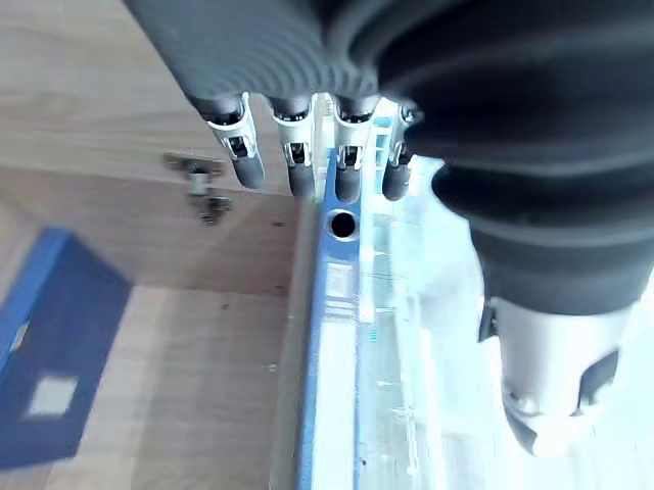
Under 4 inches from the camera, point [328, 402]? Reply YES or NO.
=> NO
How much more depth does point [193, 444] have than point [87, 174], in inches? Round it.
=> Relative to point [87, 174], point [193, 444] is further back by 5 inches.
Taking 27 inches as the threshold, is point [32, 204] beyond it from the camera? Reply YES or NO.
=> NO
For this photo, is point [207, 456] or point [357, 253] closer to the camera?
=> Between point [207, 456] and point [357, 253], the one more in the foreground is point [357, 253].
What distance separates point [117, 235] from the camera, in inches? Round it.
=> Point [117, 235] lies at roughly 16 inches from the camera.
